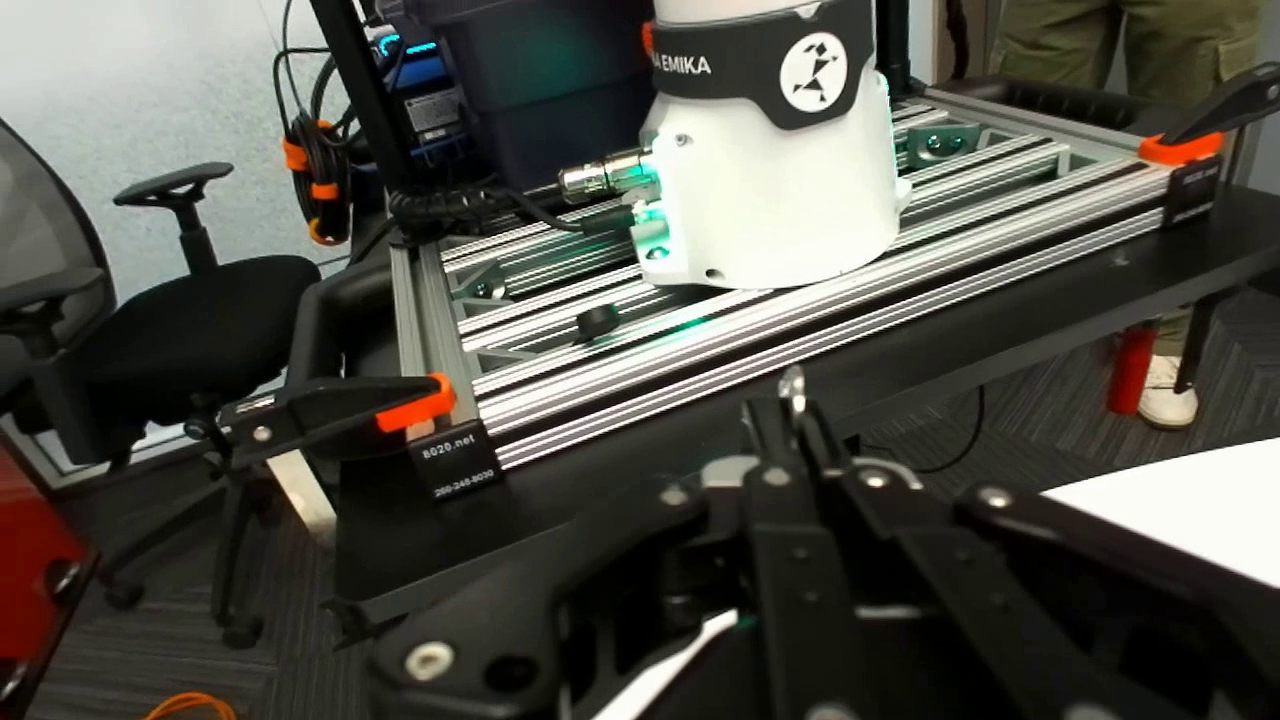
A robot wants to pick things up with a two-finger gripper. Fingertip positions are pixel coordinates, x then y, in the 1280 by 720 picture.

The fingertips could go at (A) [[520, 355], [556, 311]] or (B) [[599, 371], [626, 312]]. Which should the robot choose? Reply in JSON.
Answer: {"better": "B", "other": "misses"}

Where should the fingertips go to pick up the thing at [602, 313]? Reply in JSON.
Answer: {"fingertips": [[554, 347], [655, 334]]}

